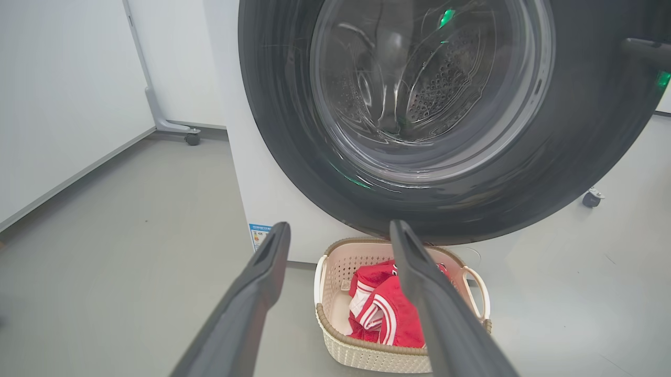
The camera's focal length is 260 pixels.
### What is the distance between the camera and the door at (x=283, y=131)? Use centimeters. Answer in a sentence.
In this image, the depth of the door at (x=283, y=131) is roughly 39.0 centimeters.

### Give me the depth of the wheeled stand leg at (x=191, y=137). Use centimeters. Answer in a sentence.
The camera sees the wheeled stand leg at (x=191, y=137) at a depth of 104.6 centimeters.

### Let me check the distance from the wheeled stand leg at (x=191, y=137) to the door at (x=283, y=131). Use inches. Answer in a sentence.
A string stretched from the wheeled stand leg at (x=191, y=137) to the door at (x=283, y=131) would measure 33.1 inches.

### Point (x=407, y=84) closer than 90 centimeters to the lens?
yes

